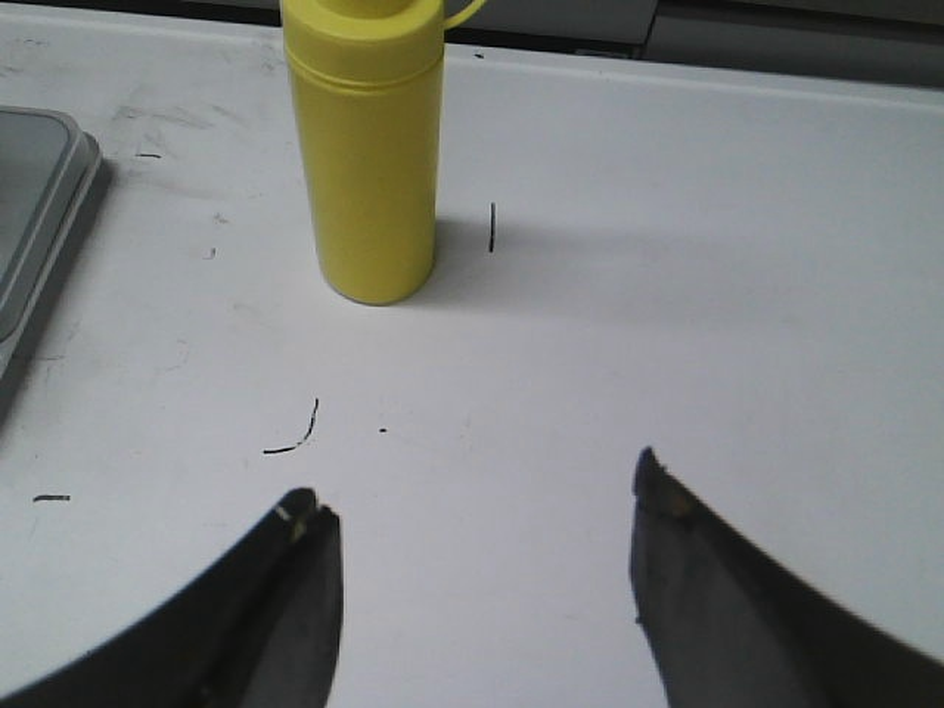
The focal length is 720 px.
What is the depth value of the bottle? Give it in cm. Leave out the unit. 26.4
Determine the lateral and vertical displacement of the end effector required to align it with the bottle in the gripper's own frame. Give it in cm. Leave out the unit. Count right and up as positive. [-4.1, +7.3]
